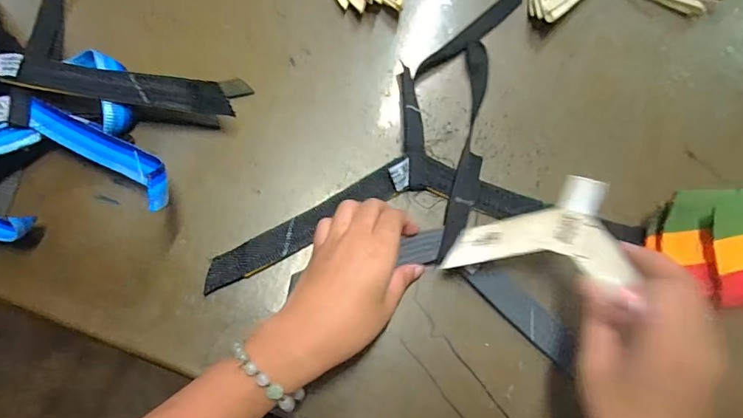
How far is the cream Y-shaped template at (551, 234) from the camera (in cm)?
30.8
